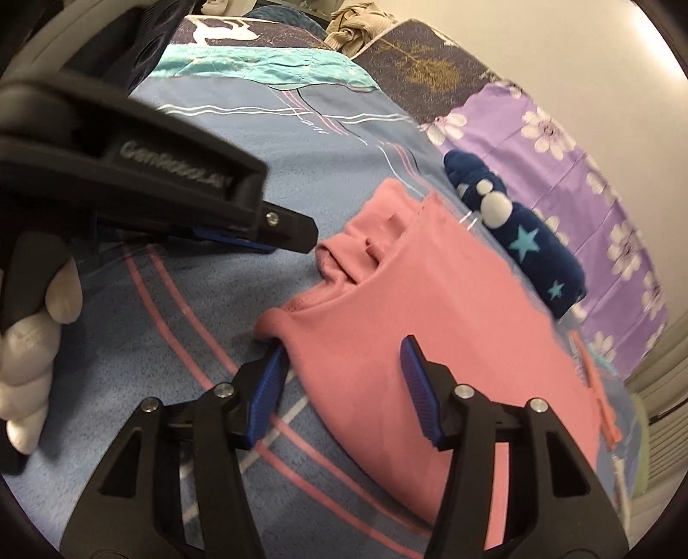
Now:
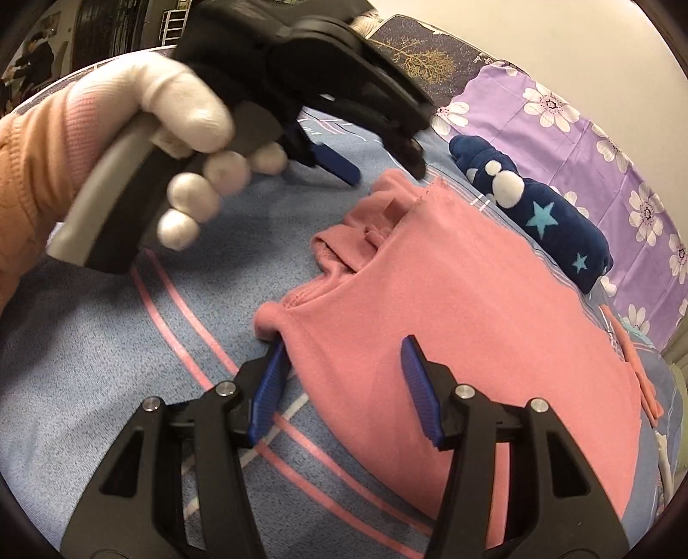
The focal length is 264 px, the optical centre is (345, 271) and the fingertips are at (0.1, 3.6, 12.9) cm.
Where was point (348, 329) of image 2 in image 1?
[348, 337]
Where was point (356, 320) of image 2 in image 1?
[356, 328]
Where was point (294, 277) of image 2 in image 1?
[295, 281]
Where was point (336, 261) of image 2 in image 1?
[338, 270]
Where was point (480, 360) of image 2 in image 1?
[462, 372]
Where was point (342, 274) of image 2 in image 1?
[344, 283]
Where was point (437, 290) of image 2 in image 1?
[428, 304]
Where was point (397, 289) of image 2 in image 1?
[394, 300]
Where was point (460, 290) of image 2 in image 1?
[448, 305]
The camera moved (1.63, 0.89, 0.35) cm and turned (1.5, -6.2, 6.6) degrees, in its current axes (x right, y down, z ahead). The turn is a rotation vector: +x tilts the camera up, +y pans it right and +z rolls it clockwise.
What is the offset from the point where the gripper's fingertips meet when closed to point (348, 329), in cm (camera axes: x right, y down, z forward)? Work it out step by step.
Match in image 1: (348, 337)
Lens distortion: small
Corrected for the turn = (348, 337) rotated by (-1.5, 6.2, -6.6) degrees = (385, 343)
Parallax in x = 385 - 348 = 37 px
Pixels from centre = 385 - 345 = 40 px
Depth = (focal length × move right - pixels from centre × move ahead) / parallax = (264 × 1.63 - 40 × 0.35) / 37 = (430.32 - 14) / 37 = 416.32 / 37 = 11.3 cm
Right of the camera = (x - centre x) × depth / focal length = (348 - 345) × 11.3 / 264 = 0.1 cm
Down from the camera = (y - centre y) × depth / focal length = (329 - 271) × 11.3 / 264 = 2.5 cm
From the fingertips = (right, down, depth) - fingertips = (0.1, 2.5, 11.3) - (0.1, 3.6, 12.9) = (0.0, -1.1, -1.6) cm
Would the fingertips close on that exact spot? maybe
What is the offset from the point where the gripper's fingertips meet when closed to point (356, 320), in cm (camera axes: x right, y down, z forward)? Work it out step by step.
Match in image 1: (356, 328)
Lens distortion: small
Corrected for the turn = (356, 328) rotated by (-1.5, 6.2, -6.6) degrees = (392, 333)
Parallax in x = 392 - 356 = 36 px
Pixels from centre = 392 - 345 = 47 px
Depth = (focal length × move right - pixels from centre × move ahead) / parallax = (264 × 1.63 - 47 × 0.35) / 36 = (430.32 - 16.45) / 36 = 413.87 / 36 = 11.5 cm
Right of the camera = (x - centre x) × depth / focal length = (356 - 345) × 11.5 / 264 = 0.5 cm
Down from the camera = (y - centre y) × depth / focal length = (320 - 271) × 11.5 / 264 = 2.1 cm
From the fingertips = (right, down, depth) - fingertips = (0.5, 2.1, 11.5) - (0.1, 3.6, 12.9) = (0.4, -1.5, -1.4) cm
Would the fingertips close on that exact spot? no
